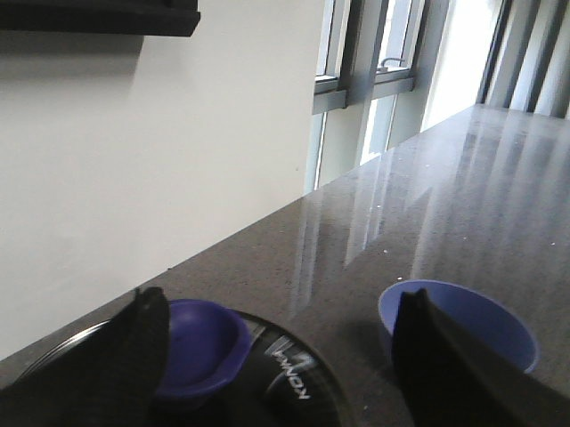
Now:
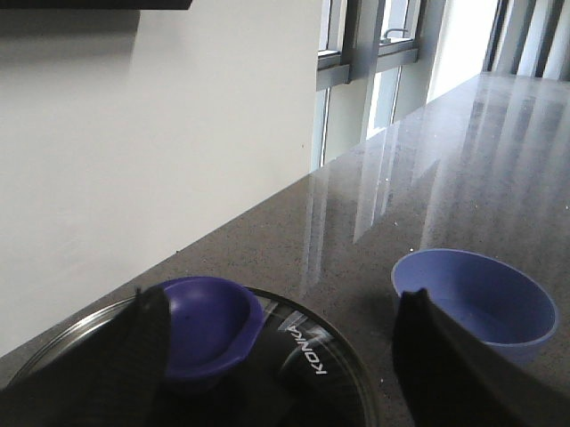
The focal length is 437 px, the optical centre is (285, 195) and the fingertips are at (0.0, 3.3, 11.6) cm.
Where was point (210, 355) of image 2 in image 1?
[199, 376]
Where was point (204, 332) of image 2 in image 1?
[191, 354]
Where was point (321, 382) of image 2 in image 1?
[305, 407]
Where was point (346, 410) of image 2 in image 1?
out of view
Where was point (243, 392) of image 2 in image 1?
[228, 414]
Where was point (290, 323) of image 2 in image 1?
[277, 347]
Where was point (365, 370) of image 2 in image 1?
[348, 397]
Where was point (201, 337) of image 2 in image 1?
[190, 359]
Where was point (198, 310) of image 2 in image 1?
[188, 333]
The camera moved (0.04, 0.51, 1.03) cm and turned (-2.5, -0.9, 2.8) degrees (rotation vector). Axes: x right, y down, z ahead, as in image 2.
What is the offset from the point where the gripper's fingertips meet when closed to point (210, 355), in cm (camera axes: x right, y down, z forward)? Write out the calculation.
Same point in image 1: (199, 376)
Lens distortion: small
With the camera's turn undone = (199, 376) rotated by (2.5, 0.9, -2.8) degrees = (216, 357)
Shift in x = 216 - 210 = 6 px, too small to triangulate
Depth by eye: about 18.2 cm
Right of the camera = (x - centre x) * depth / focal length = (210 - 285) * 18.2 / 437 = -3.1 cm
Down from the camera = (y - centre y) * depth / focal length = (355 - 195) * 18.2 / 437 = 6.7 cm
Offset = (right, down, depth) - fingertips = (-3.1, 6.7, 18.2) - (0.0, 3.3, 11.6) = (-3.1, 3.4, 6.6) cm
If I closed now, would that point be between the fingertips? no
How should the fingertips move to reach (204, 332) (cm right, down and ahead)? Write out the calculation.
Same point in image 1: (191, 354)
Lens distortion: small
With the camera's turn undone = (191, 354) rotated by (2.5, 0.9, -2.8) degrees = (207, 336)
Shift in y = 336 - 332 = 4 px, too small to triangulate
Depth by eye: about 18.9 cm
Right of the camera = (x - centre x) * depth / focal length = (204 - 285) * 18.9 / 437 = -3.5 cm
Down from the camera = (y - centre y) * depth / focal length = (332 - 195) * 18.9 / 437 = 5.9 cm
Offset = (right, down, depth) - fingertips = (-3.5, 5.9, 18.9) - (0.0, 3.3, 11.6) = (-3.5, 2.6, 7.3) cm
If I closed now, would that point be between the fingertips? no
